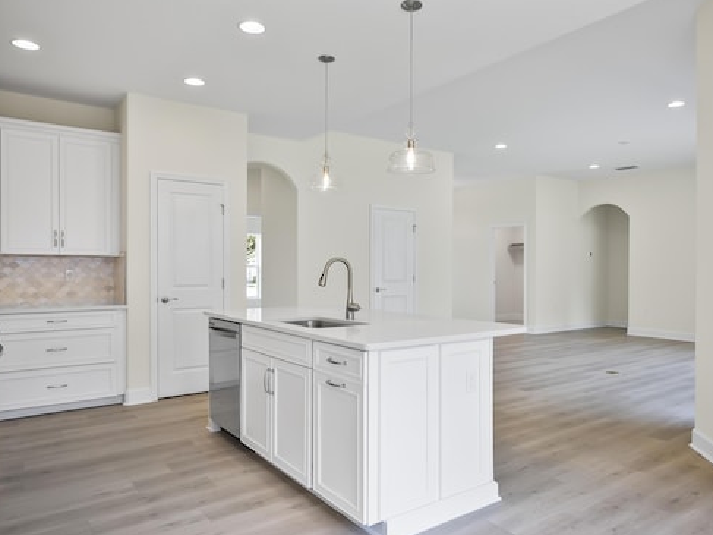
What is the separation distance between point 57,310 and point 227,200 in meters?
1.73

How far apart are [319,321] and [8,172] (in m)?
3.00

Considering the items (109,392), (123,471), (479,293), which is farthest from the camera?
(479,293)

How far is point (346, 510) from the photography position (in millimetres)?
2344

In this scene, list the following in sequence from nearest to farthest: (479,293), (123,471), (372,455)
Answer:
(372,455)
(123,471)
(479,293)

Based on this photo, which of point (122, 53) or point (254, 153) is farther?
point (254, 153)

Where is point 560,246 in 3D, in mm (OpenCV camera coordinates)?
(3747, -376, 9402)

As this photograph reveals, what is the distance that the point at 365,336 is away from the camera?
2373mm

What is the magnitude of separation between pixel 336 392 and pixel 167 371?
2.94 m

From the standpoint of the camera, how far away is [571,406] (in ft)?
14.4

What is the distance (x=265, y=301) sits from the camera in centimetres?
693

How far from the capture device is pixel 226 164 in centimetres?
515

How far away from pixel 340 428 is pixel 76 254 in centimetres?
338

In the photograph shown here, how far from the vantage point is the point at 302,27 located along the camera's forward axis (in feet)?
10.9

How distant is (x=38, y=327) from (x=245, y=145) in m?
2.42

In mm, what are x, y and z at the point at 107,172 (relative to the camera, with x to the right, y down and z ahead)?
(-2218, -851, 4791)

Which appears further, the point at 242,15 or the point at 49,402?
the point at 49,402

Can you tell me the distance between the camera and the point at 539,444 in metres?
3.49

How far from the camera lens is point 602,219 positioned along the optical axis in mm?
10224

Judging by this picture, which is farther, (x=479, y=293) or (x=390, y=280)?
(x=479, y=293)

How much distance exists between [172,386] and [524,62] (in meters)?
4.17

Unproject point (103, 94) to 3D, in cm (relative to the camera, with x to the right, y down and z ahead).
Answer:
(-221, -151, 469)

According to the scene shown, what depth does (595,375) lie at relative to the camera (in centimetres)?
561
